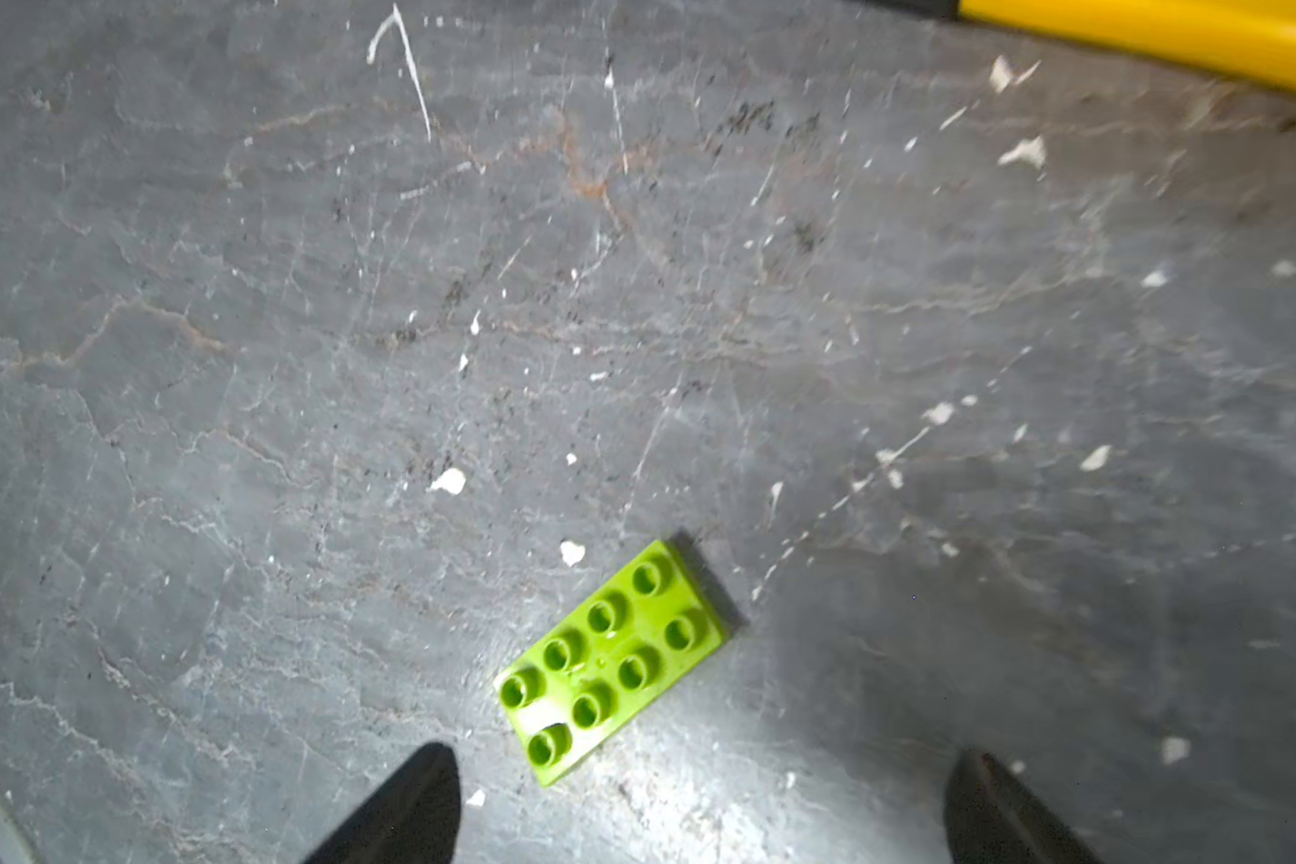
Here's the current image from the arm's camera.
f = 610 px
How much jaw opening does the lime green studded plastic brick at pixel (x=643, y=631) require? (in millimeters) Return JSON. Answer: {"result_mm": 31}
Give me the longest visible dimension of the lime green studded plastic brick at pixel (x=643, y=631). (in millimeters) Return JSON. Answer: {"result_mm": 63}
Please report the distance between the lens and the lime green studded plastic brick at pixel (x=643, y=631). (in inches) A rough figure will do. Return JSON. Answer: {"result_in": 6}
